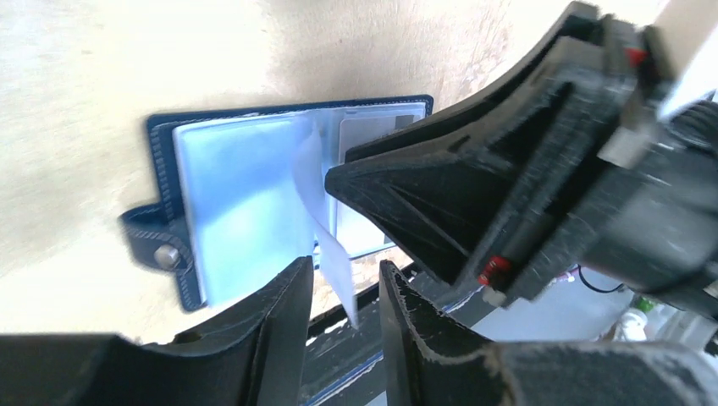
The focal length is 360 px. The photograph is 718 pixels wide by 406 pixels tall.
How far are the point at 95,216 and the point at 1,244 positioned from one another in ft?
0.101

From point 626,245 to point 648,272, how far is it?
13 mm

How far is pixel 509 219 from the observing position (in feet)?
0.405

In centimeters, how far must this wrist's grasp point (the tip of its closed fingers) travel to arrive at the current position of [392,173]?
4.3

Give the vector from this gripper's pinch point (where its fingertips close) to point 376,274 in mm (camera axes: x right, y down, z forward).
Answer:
(17, 26, 122)

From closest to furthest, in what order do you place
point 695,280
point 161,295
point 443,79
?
point 695,280
point 161,295
point 443,79

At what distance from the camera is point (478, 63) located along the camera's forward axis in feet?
0.784

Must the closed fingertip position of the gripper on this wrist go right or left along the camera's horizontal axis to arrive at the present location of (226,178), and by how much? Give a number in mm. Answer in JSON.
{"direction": "left", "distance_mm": 57}

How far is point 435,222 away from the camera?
0.151m

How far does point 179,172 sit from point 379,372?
239mm

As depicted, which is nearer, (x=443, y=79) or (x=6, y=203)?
(x=6, y=203)

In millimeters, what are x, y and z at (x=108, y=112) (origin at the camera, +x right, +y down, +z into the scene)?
(-100, -37, 140)

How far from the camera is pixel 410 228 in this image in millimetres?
164

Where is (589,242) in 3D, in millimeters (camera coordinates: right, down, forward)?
(68, 11, 109)

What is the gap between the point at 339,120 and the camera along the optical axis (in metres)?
0.191

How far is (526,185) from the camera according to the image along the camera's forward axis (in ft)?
0.364

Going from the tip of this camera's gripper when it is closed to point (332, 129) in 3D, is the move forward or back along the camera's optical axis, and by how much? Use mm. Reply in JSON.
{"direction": "forward", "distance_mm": 43}

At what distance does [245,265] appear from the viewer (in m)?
0.195

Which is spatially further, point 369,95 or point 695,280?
point 369,95

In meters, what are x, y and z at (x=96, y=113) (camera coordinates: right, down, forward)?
(-0.103, -0.036, 0.138)

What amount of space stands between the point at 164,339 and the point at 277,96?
14.2 centimetres

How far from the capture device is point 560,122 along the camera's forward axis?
0.095 metres

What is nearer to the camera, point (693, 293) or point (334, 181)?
point (693, 293)

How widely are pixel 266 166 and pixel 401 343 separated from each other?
0.123 m

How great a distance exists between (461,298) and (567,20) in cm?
26.9

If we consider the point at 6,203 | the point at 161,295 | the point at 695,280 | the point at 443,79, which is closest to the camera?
the point at 695,280

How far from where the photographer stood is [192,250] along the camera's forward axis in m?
0.175
